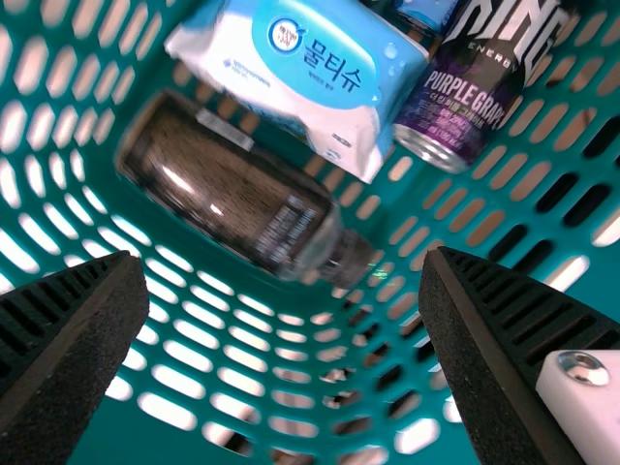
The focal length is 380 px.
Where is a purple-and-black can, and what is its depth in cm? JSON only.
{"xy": [498, 41], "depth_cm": 20.5}
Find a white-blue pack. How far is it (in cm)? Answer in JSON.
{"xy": [320, 67], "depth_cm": 21.5}
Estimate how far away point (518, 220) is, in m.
0.195
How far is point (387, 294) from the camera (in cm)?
24.6
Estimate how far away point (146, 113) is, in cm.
20.1
